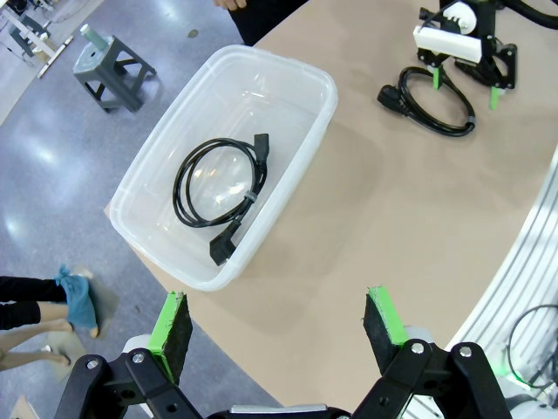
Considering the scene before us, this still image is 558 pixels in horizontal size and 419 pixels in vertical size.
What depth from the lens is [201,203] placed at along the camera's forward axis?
0.498 metres

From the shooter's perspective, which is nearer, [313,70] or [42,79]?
[313,70]

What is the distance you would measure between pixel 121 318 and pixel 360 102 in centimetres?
154.1

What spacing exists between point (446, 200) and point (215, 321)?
15.82 inches

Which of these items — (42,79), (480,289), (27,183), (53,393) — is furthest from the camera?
(42,79)

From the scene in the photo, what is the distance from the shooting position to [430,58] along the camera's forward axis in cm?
37.5

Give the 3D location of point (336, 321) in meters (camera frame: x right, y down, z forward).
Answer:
(0.085, 0.151, 0.430)

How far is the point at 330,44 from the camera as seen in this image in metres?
0.548

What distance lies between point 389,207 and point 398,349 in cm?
38.4

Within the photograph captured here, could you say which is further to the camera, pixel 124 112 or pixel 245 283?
pixel 124 112

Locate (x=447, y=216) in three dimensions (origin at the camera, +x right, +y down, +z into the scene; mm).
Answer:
(259, 1, 435)

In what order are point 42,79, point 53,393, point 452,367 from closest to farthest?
point 452,367, point 53,393, point 42,79

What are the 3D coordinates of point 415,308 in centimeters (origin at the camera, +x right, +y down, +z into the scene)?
(19.9, 13.4, 41.3)

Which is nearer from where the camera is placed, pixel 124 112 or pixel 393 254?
pixel 393 254

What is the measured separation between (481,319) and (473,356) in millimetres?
570

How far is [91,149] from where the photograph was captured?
69.72 inches

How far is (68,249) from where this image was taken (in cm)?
163.2

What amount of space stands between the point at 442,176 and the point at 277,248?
28.3cm

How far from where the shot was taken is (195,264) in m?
0.455

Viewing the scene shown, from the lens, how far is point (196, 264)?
455 millimetres

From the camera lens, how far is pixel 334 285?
1.454ft

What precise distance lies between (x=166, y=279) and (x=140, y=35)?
2235 mm

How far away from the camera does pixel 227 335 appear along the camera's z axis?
17.77 inches
